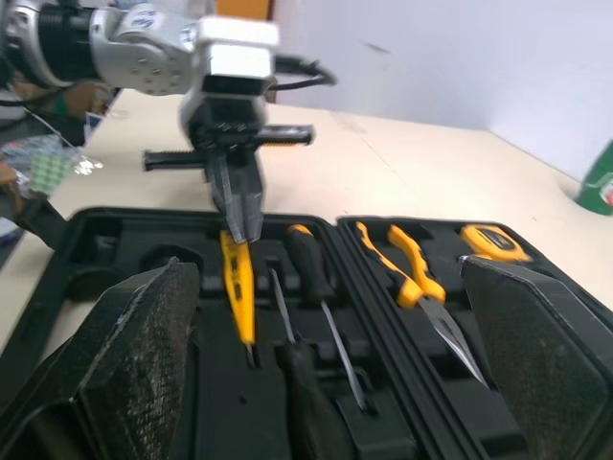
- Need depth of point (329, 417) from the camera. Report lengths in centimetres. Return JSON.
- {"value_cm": 17.2}
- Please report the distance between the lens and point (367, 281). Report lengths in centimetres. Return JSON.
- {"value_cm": 26.1}
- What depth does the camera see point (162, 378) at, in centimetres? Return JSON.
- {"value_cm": 7.0}
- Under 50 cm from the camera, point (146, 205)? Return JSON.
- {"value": true}
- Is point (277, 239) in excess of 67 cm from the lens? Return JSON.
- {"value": false}
